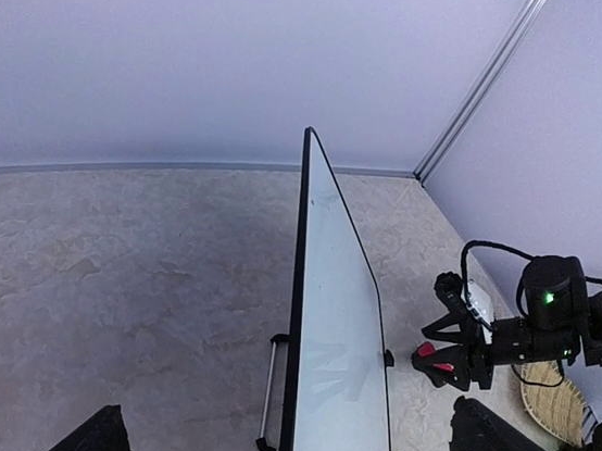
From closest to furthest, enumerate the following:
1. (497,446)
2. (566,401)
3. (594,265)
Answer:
(497,446)
(566,401)
(594,265)

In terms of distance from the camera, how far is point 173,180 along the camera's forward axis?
1.974 ft

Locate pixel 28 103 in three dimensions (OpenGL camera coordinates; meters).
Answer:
(-0.396, 0.183, -0.445)

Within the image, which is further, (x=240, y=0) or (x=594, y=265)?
(x=594, y=265)

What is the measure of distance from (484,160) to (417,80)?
27.1 centimetres

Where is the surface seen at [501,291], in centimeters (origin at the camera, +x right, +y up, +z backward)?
(47.5, -15.2, -81.6)

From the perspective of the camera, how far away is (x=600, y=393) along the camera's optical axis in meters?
0.606

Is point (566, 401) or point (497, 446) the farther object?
point (566, 401)

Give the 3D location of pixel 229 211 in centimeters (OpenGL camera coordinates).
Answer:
(-11.3, 2.3, -60.4)

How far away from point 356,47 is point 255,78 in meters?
0.192

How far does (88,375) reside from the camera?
1.122ft

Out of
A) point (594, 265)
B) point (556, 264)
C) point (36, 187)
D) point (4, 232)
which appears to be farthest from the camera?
point (594, 265)

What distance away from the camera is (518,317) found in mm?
397

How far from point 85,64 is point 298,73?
0.349 metres

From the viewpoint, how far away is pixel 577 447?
484 millimetres

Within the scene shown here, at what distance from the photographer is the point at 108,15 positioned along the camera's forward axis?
414mm

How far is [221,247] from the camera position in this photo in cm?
54.5

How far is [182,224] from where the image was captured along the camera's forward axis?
1.792 feet

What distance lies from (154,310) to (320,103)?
477mm

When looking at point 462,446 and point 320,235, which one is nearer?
point 462,446

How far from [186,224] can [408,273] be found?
39.6 centimetres

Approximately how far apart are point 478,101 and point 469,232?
1.079ft

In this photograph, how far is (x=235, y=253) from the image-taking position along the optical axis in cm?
54.7
